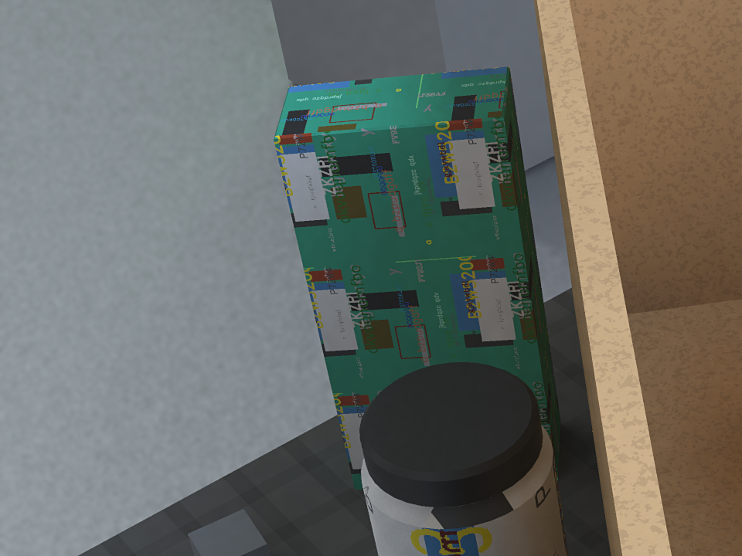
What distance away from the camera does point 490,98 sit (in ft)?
2.22

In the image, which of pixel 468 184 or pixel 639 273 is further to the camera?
pixel 639 273

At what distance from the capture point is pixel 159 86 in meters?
2.84

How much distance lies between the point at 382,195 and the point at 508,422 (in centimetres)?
12.1

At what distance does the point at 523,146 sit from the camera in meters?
2.46

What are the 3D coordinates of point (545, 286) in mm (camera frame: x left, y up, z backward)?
(-209, -10, -2272)

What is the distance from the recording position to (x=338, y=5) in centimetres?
252.2

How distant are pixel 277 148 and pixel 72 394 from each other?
1.62 metres

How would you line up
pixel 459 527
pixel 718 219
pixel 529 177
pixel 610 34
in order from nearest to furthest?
pixel 459 527, pixel 610 34, pixel 718 219, pixel 529 177

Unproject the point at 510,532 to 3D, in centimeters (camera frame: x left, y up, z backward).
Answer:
(-4.4, -8.1, -60.3)

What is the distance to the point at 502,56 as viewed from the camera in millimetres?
2375

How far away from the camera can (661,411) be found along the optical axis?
0.78 m

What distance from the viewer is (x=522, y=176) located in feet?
2.32

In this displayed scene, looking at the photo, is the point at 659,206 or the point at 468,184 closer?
the point at 468,184

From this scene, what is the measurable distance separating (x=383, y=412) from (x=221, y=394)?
5.251 ft

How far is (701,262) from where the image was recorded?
822 mm

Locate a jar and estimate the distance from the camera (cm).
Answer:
[460,466], 59.0 cm

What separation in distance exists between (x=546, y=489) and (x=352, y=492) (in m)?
0.18
